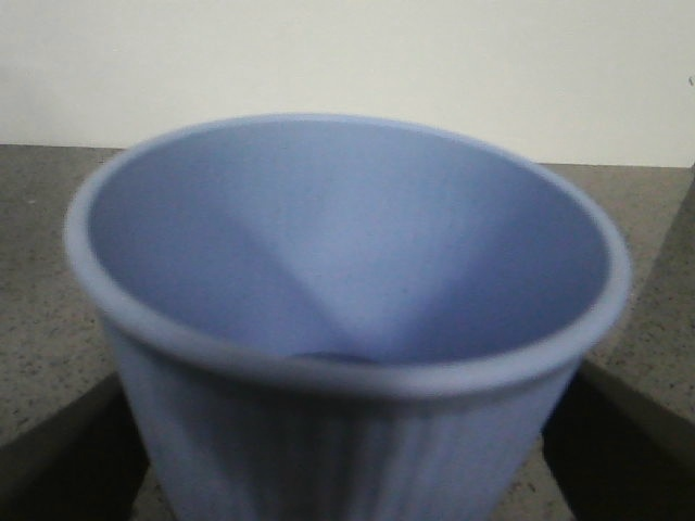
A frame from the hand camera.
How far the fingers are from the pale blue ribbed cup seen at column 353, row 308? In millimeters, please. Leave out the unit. 20
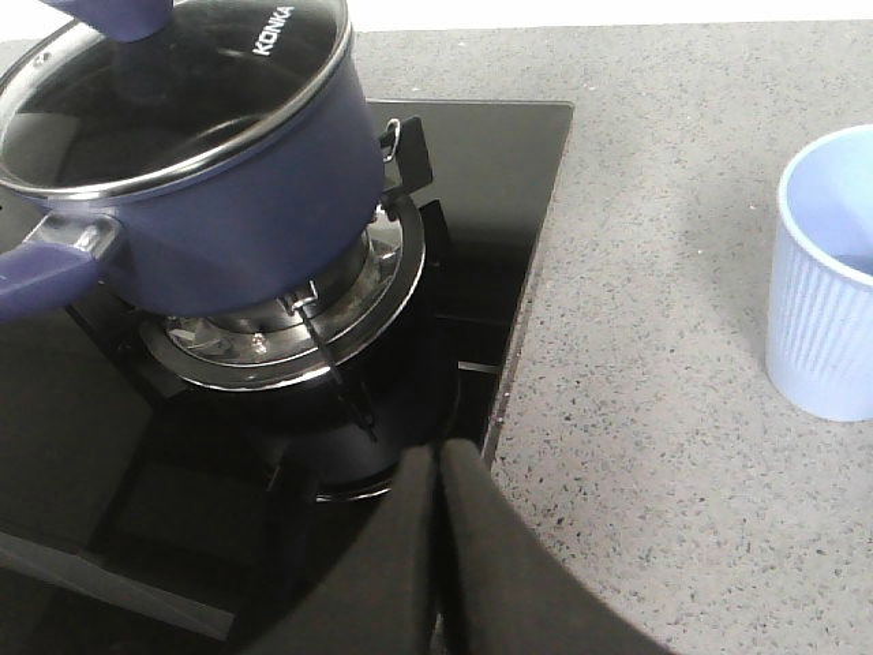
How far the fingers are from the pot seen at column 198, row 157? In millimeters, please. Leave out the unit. 183
